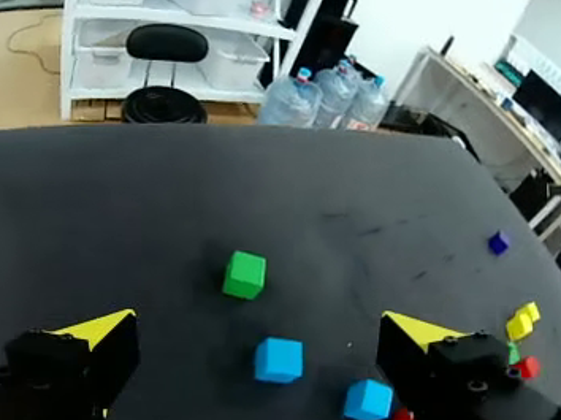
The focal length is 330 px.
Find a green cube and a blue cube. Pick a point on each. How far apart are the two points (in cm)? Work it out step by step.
Green cube: at (244, 274), depth ≈ 28.4 cm
Blue cube: at (279, 357), depth ≈ 23.6 cm
Offset in the image plane ≈ 6.3 cm
Depth offset = 28.4 - 23.6 = 4.8 cm
Straight-line distance = √(offset in the image plane² + depth offset²) = √(6.3² + 4.8²) = 7.9 cm
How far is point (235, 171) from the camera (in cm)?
41.6
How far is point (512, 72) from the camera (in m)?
2.45
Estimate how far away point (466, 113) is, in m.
2.88
